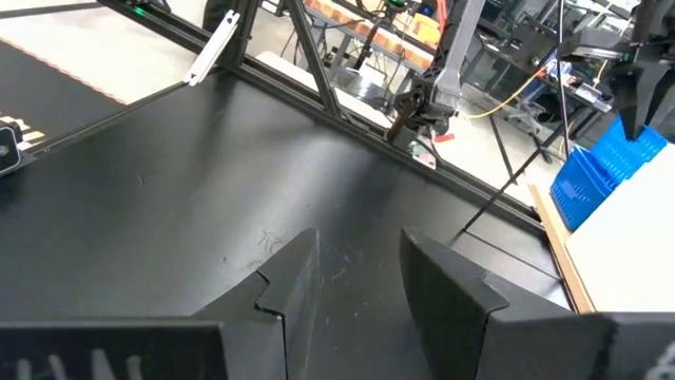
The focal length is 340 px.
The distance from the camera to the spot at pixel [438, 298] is 81 millimeters.
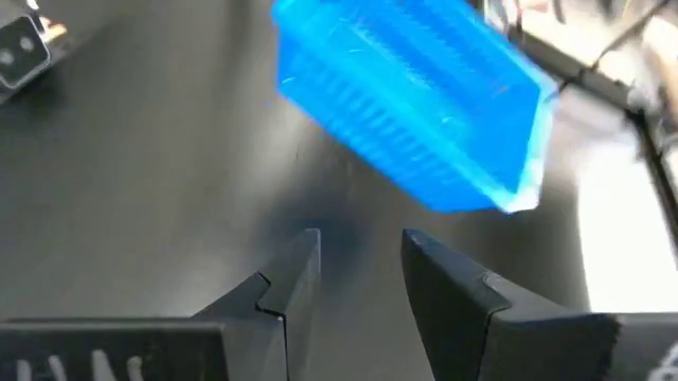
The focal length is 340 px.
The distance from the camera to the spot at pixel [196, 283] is 238 millimeters.
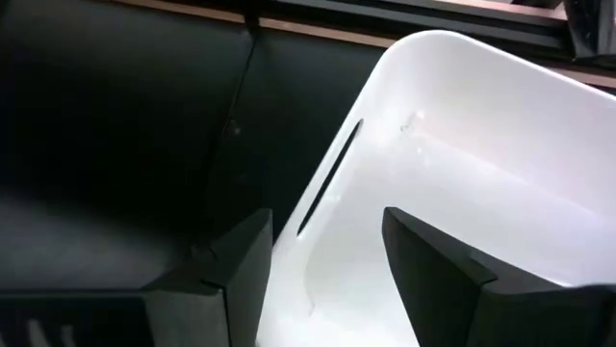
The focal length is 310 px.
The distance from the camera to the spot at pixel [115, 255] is 208 millimeters.
